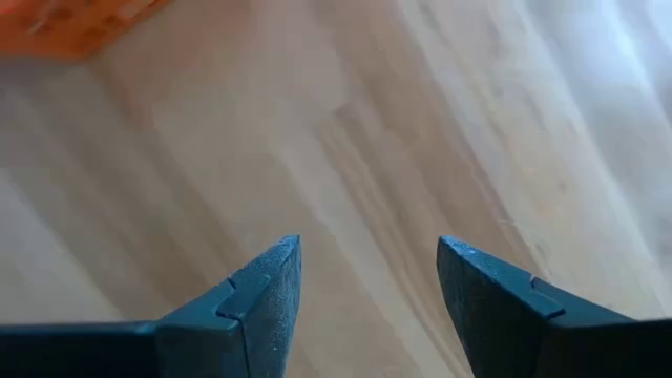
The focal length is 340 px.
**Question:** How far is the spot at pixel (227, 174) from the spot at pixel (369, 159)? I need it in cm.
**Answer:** 6.0 centimeters

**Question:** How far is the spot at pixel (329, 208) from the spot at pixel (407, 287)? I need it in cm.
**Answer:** 5.2 centimeters

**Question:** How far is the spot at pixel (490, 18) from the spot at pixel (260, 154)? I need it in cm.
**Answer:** 12.2 centimeters

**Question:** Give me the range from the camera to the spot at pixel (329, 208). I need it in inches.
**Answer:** 5.8 inches

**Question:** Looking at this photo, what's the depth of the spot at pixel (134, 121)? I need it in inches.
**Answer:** 5.2 inches

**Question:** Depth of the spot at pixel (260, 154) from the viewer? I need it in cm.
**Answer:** 14.2 centimeters

